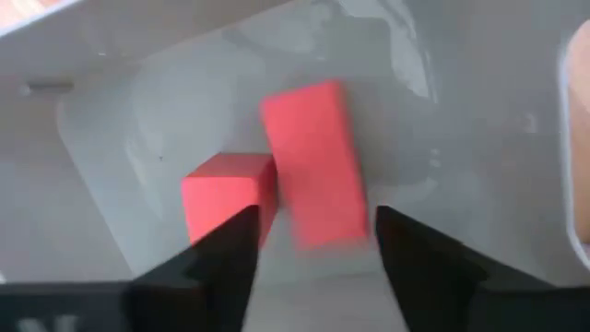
1. How far ahead, along the approach direction, is the red block at (304,113) from the gripper fingers, in centimetres?
0.5 cm
2. pointing at the red block at (304,113): required horizontal and vertical move
A. left by 0.7 cm and up by 3.6 cm B. left by 0.7 cm and down by 3.6 cm
A
